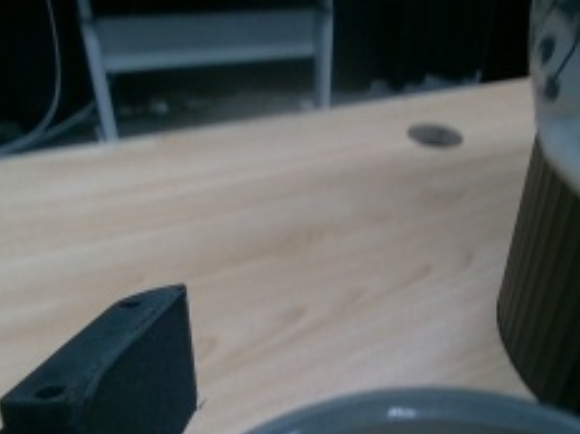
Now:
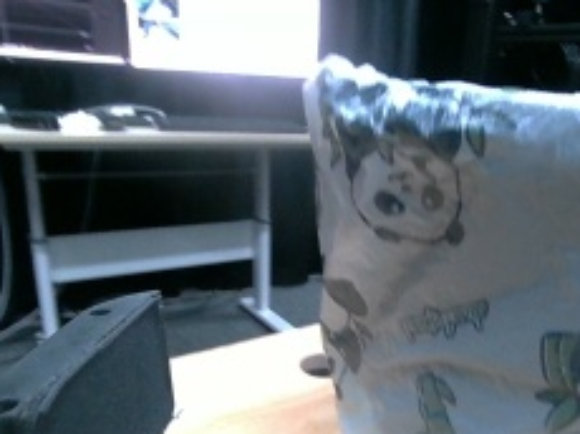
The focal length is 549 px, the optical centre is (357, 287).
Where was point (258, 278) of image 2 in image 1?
[319, 79]
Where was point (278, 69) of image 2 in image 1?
out of view
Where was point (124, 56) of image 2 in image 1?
out of view
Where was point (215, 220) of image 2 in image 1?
[273, 9]
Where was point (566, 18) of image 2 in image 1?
out of view
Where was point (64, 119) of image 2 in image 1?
out of view
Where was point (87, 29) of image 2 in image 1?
out of view
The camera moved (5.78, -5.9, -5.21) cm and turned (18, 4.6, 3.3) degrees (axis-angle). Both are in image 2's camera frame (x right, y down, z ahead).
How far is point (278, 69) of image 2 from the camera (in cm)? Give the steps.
Match in image 1: out of view, so can't triangulate
Depth ≈ 179.7 cm
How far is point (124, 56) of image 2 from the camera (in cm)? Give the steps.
Match in image 1: out of view, so can't triangulate
Depth ≈ 163.6 cm
